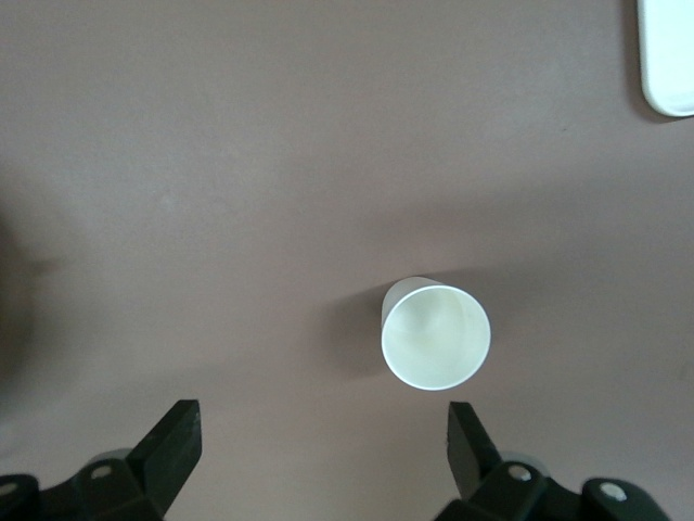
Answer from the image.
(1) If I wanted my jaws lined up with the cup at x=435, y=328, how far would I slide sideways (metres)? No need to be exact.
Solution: Just about 0.09 m right.
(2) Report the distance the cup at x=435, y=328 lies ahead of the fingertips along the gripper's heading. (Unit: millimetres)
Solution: 212 mm in the pointing direction.
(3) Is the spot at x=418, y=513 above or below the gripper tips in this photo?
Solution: In the photo, the spot at x=418, y=513 is below the gripper tips.
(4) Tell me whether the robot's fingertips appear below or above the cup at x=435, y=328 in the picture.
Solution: In the picture, the robot's fingertips are below the cup at x=435, y=328.
